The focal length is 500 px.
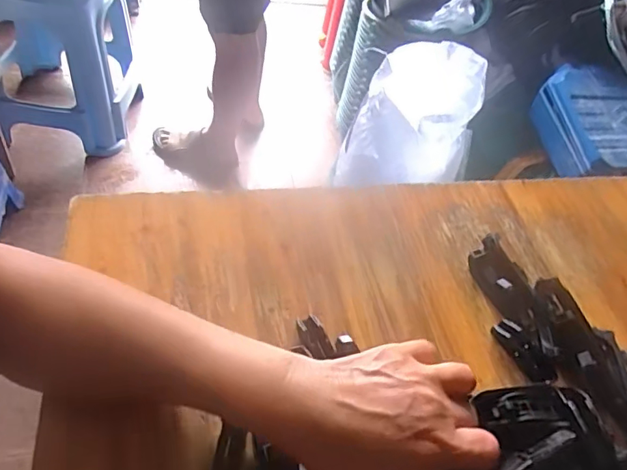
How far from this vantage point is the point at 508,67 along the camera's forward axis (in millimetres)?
1364

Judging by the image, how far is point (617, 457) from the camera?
327mm

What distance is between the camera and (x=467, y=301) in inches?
16.39

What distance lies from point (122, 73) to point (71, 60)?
28.0 cm

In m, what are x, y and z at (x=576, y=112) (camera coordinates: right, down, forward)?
(0.596, -0.284, 1.159)

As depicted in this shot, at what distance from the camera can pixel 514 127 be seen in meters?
1.415

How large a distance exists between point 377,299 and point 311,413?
153 millimetres

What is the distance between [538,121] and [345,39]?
0.729 metres

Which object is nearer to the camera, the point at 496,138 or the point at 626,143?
the point at 626,143

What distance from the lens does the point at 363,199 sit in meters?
0.450

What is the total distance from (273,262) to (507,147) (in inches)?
47.69

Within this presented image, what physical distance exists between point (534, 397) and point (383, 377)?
0.453ft

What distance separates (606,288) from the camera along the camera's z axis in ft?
1.485

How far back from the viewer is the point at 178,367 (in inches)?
10.75

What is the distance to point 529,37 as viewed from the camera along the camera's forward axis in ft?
4.314

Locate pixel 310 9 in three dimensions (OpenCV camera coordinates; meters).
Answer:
(-0.021, -1.128, 2.406)

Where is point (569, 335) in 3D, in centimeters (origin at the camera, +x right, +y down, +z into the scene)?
(18.8, 7.3, 38.8)

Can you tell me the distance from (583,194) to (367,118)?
0.261 meters

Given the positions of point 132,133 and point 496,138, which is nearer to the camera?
point 496,138

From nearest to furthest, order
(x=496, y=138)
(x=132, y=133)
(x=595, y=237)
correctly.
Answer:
(x=595, y=237) < (x=496, y=138) < (x=132, y=133)

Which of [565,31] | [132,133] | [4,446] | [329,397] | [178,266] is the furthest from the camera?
[132,133]

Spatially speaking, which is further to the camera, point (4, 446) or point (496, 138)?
point (496, 138)

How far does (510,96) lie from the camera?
1392 mm
